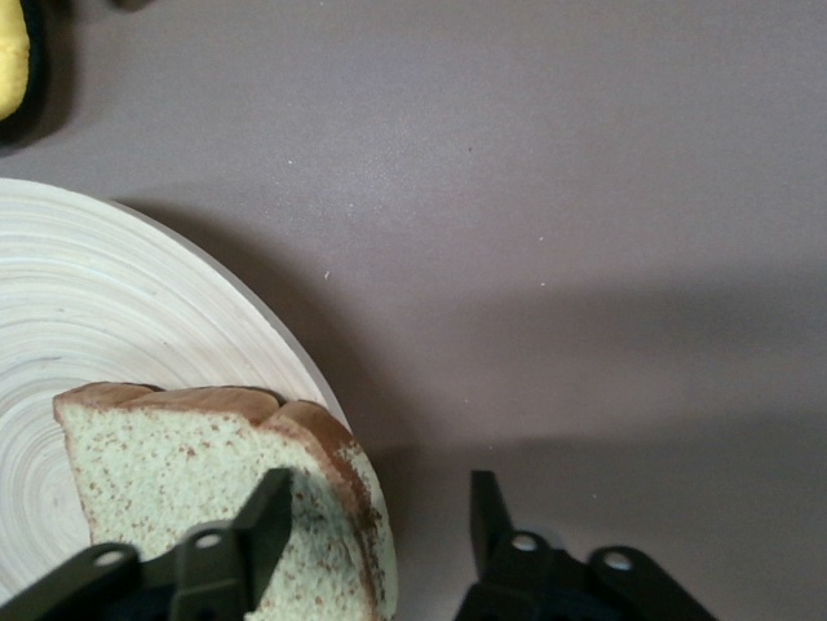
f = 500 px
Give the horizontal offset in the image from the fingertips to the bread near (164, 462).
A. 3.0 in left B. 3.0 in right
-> A
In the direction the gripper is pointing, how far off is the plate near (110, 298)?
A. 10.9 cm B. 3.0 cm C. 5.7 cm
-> B
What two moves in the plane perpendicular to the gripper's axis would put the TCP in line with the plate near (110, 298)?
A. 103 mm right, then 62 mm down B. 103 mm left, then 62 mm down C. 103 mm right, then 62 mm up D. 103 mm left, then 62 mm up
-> D
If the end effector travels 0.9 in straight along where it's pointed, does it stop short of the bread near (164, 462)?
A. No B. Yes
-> A
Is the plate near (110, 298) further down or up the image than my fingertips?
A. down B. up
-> B
